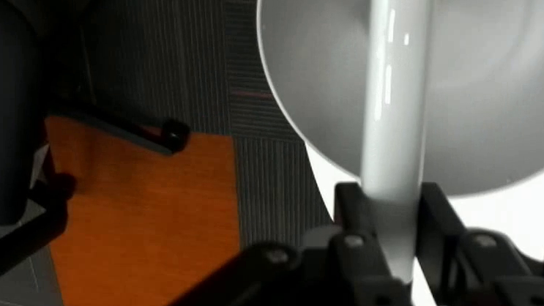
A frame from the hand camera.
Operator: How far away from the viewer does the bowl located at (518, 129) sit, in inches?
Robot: 10.8 in
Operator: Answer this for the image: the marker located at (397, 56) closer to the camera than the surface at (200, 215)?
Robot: yes
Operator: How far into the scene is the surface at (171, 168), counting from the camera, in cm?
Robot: 128.0 cm
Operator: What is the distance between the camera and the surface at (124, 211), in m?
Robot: 1.386 m
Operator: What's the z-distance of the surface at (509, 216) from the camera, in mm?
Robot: 337 mm
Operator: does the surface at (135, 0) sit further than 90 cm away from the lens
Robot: yes
